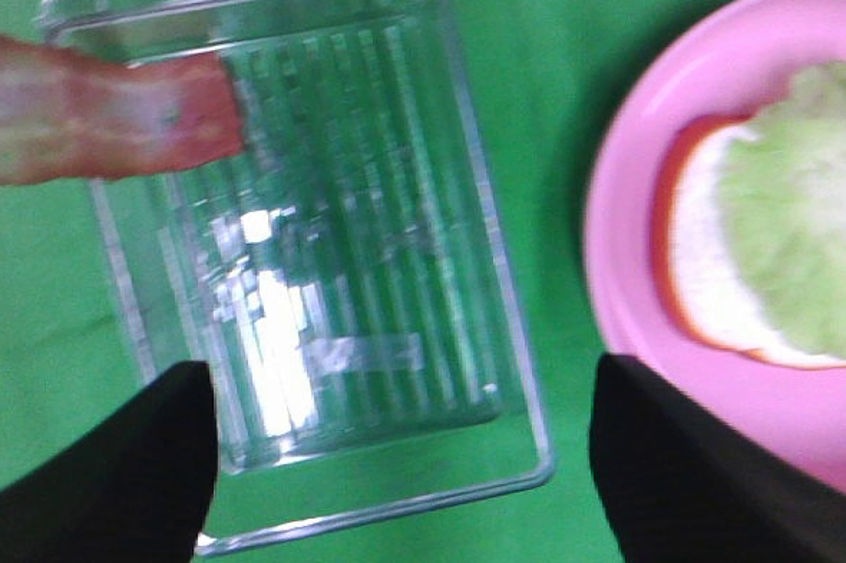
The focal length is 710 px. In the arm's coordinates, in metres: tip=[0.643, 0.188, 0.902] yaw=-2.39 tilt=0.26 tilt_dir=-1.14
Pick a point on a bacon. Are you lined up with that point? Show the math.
Bacon: at (36, 113)
Spot straight below the gripper: (357, 251)
Gap right in the picture ≈ -0.097 m
Gap up in the picture ≈ 0.051 m
Picture right, in the arm's axes = (cos(yaw), sin(yaw)) = (cos(-2.39), sin(-2.39)) = (-0.731, -0.683)
Picture up, in the arm's axes = (-sin(yaw), cos(yaw)) = (0.683, -0.731)
Move = gap right · picture right + gap up · picture up = -0.097 · (-0.731, -0.683) + 0.051 · (0.683, -0.731) = (0.106, 0.029) m
Goal = tip + move = (0.643, 0.188) + (0.106, 0.029) = (0.749, 0.217) m
Length of the move = √(0.106² + 0.029²) = 0.110 m
Lined up (within 0.02 m)? 0.110 ≥ 0.02, so no
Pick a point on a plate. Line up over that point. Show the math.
Plate: at (734, 60)
Spot straight below the gripper: (357, 251)
Gap right in the picture ≈ 0.151 m
Gap up in the picture ≈ 0.081 m
Picture right, in the arm's axes = (cos(yaw), sin(yaw)) = (cos(-2.39), sin(-2.39)) = (-0.731, -0.683)
Picture up, in the arm's axes = (-sin(yaw), cos(yaw)) = (0.683, -0.731)
Move = gap right · picture right + gap up · picture up = 0.151 · (-0.731, -0.683) + 0.081 · (0.683, -0.731) = (-0.055, -0.162) m
Goal = tip + move = (0.643, 0.188) + (-0.055, -0.162) = (0.588, 0.026) m
Length of the move = √((-0.055)² + (-0.162)²) = 0.171 m
Lined up already (within 0.02 m)? 0.171 ≥ 0.02, so no
